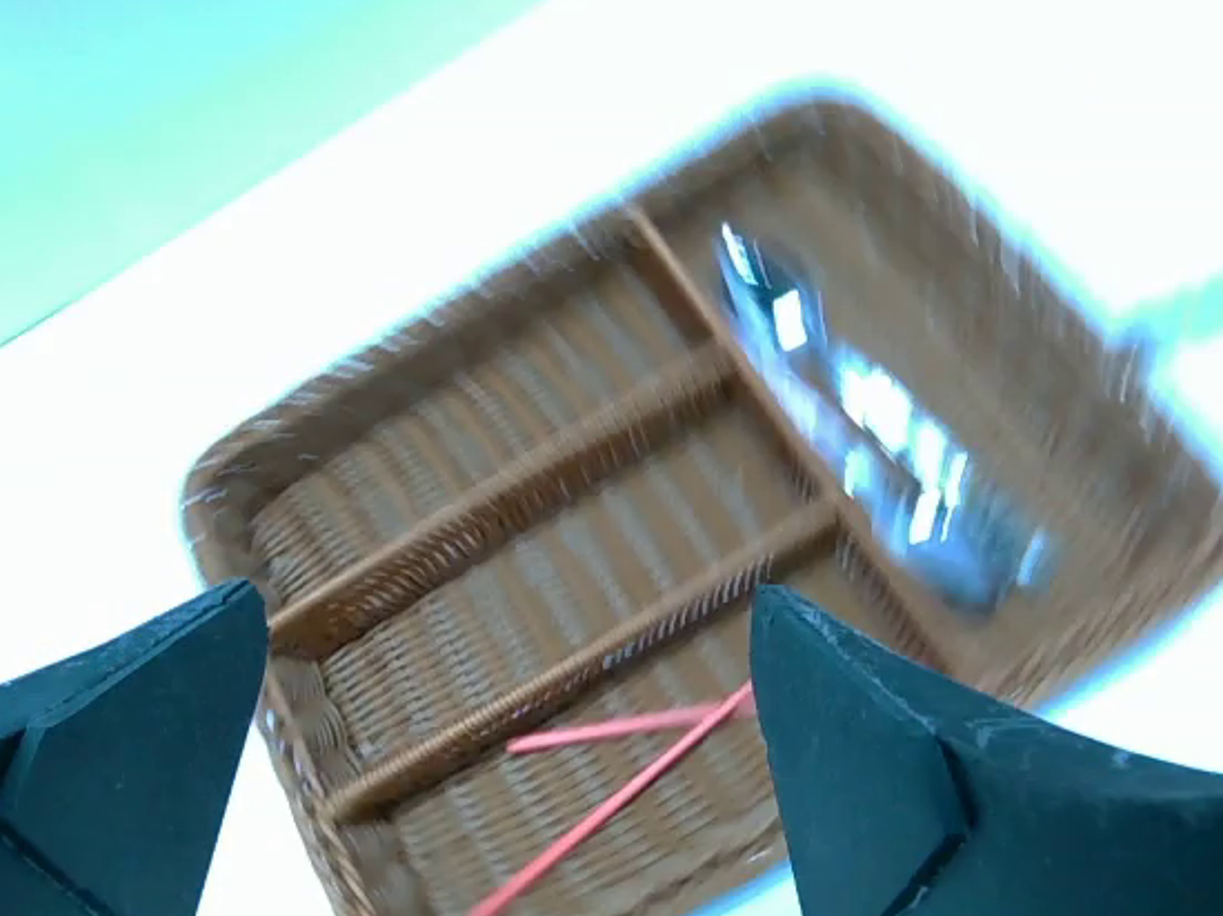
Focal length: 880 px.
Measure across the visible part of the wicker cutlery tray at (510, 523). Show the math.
True span: about 40.2 cm
Opposite edges: (282, 780), (1068, 304)
Span in pixels = sqrt((1068 - 282)^2 + (780 - 304)^2) = 919 px
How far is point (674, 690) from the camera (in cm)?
41.5
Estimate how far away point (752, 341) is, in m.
0.446
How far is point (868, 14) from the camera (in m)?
0.513
